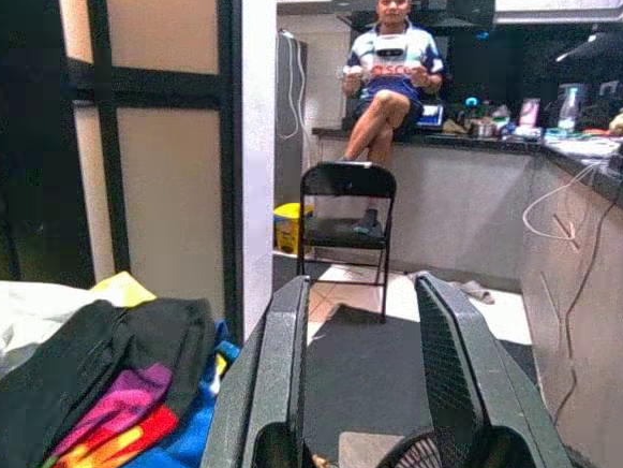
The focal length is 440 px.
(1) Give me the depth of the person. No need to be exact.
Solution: 195 cm
